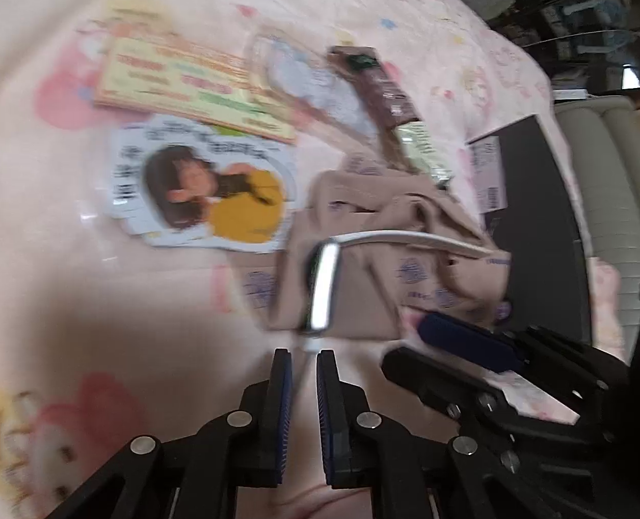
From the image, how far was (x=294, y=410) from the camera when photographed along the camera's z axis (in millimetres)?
126

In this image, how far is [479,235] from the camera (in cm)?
19.1

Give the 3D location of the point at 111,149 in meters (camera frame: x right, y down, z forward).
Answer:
(-0.078, -0.043, 0.094)

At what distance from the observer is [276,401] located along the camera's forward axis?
0.266 ft

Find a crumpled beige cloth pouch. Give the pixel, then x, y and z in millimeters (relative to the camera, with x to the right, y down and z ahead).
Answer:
(383, 258), at (34, -1, 167)

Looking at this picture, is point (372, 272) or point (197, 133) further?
point (372, 272)

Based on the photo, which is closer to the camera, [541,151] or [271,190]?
[271,190]

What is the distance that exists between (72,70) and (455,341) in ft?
0.705

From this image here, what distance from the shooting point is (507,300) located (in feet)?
0.713

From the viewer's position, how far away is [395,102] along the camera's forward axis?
19.9 centimetres

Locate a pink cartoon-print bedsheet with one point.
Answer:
[22, 279]

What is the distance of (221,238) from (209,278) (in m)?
0.017

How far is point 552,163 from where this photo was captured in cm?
22.2

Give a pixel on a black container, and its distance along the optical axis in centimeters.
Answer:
(542,222), 21.4 centimeters

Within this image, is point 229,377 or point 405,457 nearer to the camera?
point 405,457

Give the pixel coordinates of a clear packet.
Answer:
[317, 80]

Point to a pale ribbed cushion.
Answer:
(623, 192)

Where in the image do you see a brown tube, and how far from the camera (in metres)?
(383, 99), 0.197 metres

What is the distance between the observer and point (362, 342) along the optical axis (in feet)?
0.509

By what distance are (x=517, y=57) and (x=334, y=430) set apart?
1.286 m

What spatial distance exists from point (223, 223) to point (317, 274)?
0.048m

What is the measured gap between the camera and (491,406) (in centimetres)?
8.8

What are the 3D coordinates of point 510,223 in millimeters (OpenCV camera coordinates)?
(168, -34, 240)
